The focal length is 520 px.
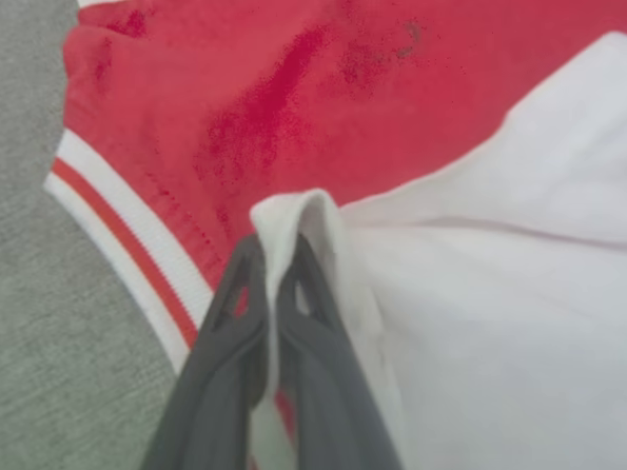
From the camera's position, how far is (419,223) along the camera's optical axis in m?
0.12

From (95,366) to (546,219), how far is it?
0.361 feet

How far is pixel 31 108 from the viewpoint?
0.505 ft

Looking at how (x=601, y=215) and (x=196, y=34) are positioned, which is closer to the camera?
(x=601, y=215)

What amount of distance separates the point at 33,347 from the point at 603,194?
140mm

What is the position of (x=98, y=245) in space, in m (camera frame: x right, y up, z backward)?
(-0.053, -0.002, -0.126)

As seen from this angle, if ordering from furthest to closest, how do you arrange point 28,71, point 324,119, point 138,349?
point 28,71 > point 324,119 > point 138,349

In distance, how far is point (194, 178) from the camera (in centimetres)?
12.3

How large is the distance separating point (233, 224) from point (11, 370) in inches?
2.37

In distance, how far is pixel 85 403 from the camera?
111mm

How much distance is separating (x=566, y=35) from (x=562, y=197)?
58 mm

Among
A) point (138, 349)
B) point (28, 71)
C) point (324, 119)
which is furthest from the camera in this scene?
point (28, 71)

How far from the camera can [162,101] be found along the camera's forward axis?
12.9cm

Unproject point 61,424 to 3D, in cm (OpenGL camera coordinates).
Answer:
(-5.3, -4.0, -10.9)

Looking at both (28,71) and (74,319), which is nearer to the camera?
(74,319)

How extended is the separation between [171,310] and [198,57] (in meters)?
0.07

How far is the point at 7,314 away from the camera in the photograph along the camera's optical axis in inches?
4.79

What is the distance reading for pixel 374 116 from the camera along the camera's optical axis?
5.53 inches

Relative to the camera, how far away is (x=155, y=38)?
0.15 m

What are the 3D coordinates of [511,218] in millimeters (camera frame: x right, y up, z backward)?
(48, 4, -125)

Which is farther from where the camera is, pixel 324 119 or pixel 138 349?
pixel 324 119

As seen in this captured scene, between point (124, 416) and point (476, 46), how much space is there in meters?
0.14

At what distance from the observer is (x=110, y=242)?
0.404ft
